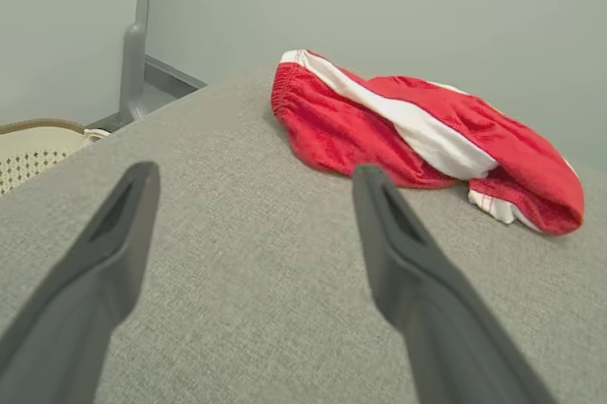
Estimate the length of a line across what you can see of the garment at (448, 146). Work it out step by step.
Actual span ≈ 22.8 cm
Endpoints: (271, 95), (580, 184)
Span in pixels = √((580 − 271)² + (184 − 95)²) = 322 px
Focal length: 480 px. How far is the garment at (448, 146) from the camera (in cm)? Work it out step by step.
Distance = focal length × actual span ÷ span in pixels = 480 × 22.8 ÷ 322 = 34.0 cm
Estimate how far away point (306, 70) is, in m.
0.392
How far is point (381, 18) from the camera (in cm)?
81.8
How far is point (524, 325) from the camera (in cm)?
26.5
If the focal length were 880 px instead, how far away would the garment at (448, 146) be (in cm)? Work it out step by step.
Distance = focal length × actual span ÷ span in pixels = 880 × 22.8 ÷ 322 = 62.3 cm
